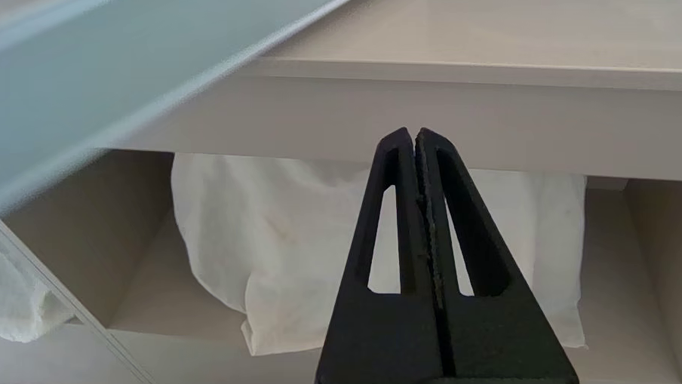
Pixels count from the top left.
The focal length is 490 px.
The camera is separated from pixel x=343, y=147 by 15 inches.
The camera is separated from pixel x=579, y=123 by 13 inches.
The camera is separated from pixel x=11, y=216 by 22 inches.
The camera is separated from pixel x=481, y=108 by 13 inches.
The camera is separated from pixel x=621, y=203 by 31 inches.
